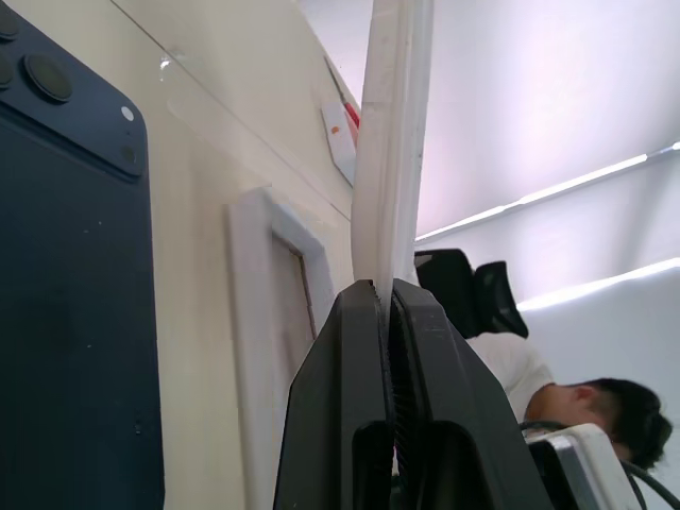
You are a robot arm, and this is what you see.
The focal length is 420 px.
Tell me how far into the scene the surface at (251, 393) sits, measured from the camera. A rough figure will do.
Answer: ~19 cm
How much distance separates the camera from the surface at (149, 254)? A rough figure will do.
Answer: ~16 cm
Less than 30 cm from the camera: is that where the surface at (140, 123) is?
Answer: yes
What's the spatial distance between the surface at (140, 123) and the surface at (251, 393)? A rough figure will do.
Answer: ~13 cm
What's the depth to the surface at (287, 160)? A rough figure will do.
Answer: ~36 cm
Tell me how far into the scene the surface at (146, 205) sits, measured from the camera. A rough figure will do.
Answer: ~16 cm
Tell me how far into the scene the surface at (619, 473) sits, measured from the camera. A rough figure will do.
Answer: ~18 cm
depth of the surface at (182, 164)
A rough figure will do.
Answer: ~21 cm
